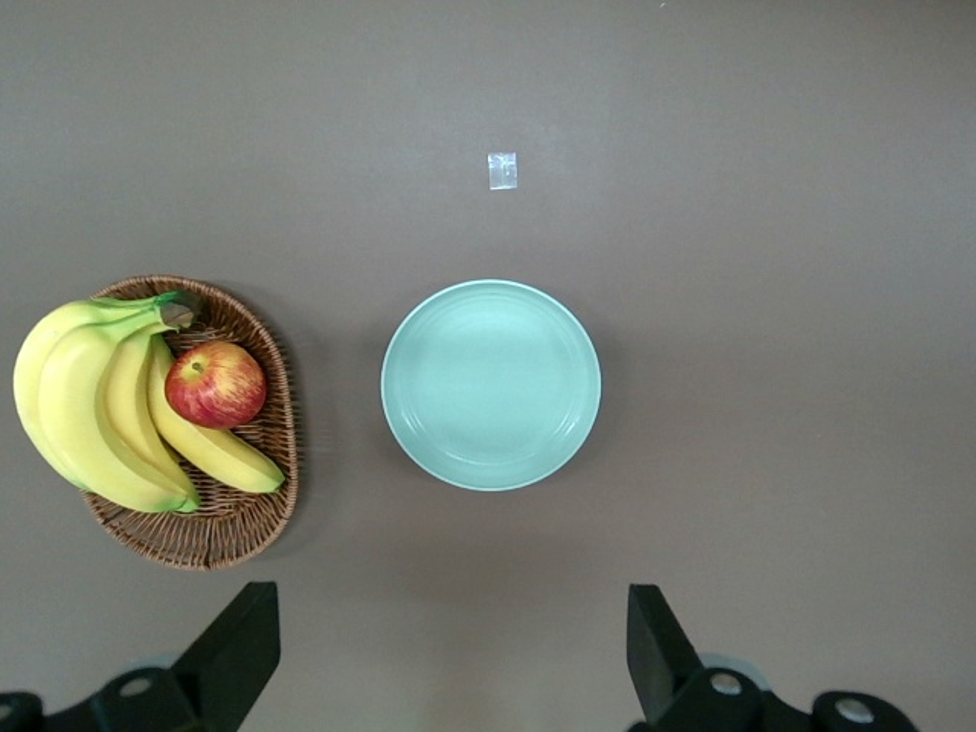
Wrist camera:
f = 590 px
The red apple seen at (215, 382) is positioned to the gripper's left.
Along where the gripper points, the separation between its tips and the mint-green plate seen at (490, 382) is 39.3 centimetres.
The along-axis distance from the fingertips to the red apple seen at (215, 382) works out to 31.7 centimetres.
